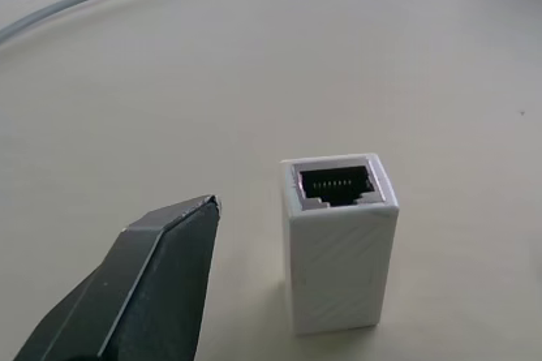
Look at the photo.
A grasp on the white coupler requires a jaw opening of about 2.2 cm.
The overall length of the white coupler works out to 4.0 cm.
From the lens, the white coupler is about 10.3 cm away.
